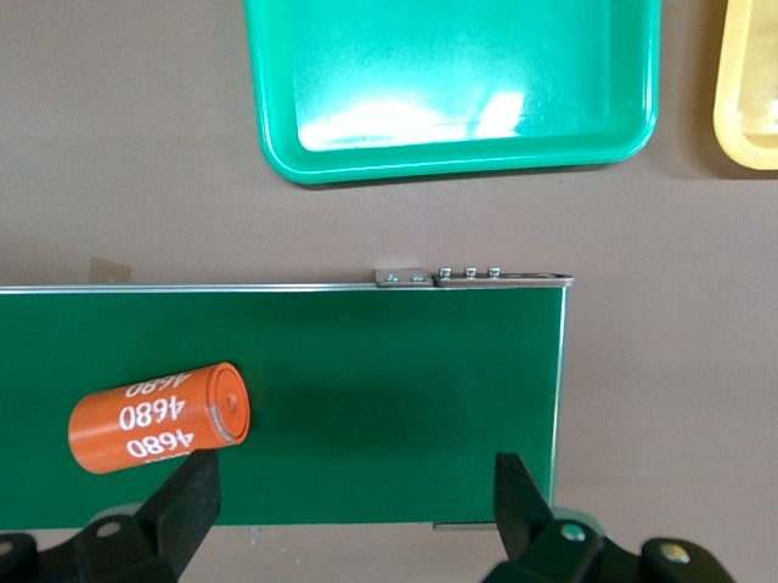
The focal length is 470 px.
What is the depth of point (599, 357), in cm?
34.9
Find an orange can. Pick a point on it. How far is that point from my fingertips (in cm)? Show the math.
Where the fingertips would meet: at (361, 464), depth ≈ 16.4 cm
Orange can: at (159, 418), depth ≈ 24.8 cm
Forward = object depth - fingertip depth = 24.8 - 16.4 = 8.4 cm
Right of the fingertips ≈ -11.2 cm
Down from the fingertips ≈ 0.7 cm
Total distance = √(forward² + right² + down²) = √(8.4² + (-11.2)² + 0.7²) = 14.0 cm
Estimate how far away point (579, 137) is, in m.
0.315
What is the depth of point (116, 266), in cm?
33.2
